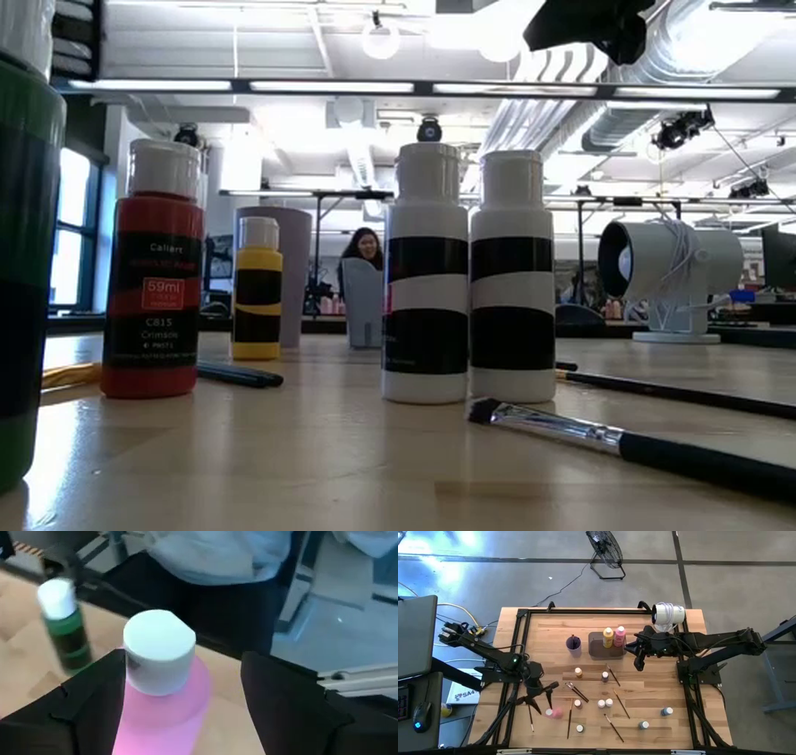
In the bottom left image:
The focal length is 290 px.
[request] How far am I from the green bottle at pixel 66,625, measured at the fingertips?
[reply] I'd put it at 0.161 m.
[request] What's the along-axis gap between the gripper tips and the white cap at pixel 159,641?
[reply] 0.006 m or so.
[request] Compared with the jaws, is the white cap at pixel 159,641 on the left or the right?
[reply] It's left for the white cap at pixel 159,641.
